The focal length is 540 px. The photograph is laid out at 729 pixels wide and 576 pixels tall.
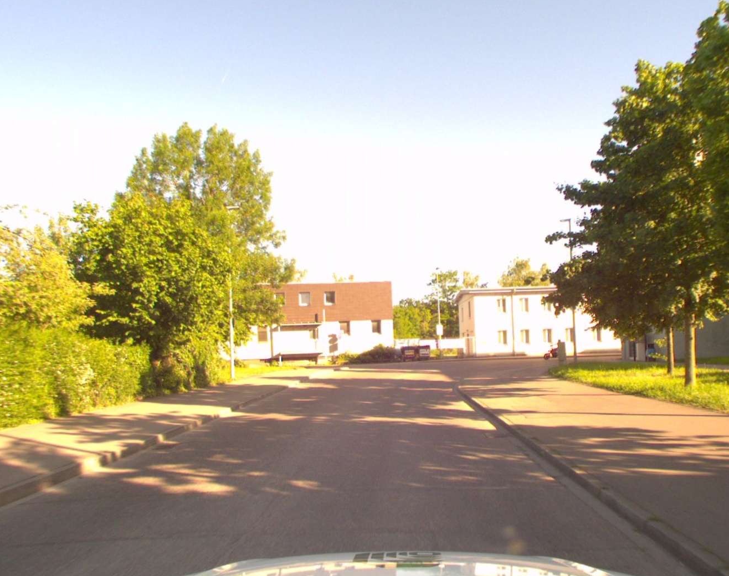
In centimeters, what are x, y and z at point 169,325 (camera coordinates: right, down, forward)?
(-681, 140, 1928)

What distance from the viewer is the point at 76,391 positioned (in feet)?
46.3

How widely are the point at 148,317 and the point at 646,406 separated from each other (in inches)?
589

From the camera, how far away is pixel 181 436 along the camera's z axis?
34.2 feet

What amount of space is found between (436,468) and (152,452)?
5.03m

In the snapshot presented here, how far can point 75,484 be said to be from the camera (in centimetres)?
691

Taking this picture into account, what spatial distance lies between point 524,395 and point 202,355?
47.3ft

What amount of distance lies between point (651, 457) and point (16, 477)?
783 cm

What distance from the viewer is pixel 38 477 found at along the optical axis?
22.2ft

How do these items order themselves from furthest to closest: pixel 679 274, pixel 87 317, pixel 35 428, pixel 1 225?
pixel 87 317
pixel 679 274
pixel 1 225
pixel 35 428

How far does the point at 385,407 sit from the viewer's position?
1334 centimetres

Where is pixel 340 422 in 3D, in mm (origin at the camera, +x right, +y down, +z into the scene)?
(-470, 2714, 10689)

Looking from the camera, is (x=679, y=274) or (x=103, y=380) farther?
(x=103, y=380)

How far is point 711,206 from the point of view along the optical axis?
9.26 m

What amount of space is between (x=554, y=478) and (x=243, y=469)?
3.92m

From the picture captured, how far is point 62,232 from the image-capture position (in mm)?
21092

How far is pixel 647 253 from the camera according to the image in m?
11.5

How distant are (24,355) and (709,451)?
1293 cm

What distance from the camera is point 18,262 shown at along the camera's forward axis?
1219cm

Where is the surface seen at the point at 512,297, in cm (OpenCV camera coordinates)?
(1451, 102, 5171)

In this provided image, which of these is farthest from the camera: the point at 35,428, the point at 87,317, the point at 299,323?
the point at 299,323

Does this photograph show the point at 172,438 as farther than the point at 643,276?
No

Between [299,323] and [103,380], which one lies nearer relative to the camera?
[103,380]
